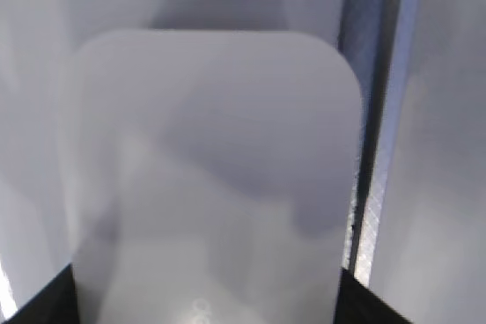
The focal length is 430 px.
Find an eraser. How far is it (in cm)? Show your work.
Pixel: (209, 220)
Endpoints: (79, 226), (344, 227)
Size in the image = sqrt((344 - 79)**2 + (227 - 226)**2) = 265 px
True size ~ 5.7 cm
Depth = focal length * true size / size in the image = 430 * 5.7 / 265 = 9.2 cm
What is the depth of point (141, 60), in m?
0.08
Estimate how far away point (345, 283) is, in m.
0.10
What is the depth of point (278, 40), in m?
0.08
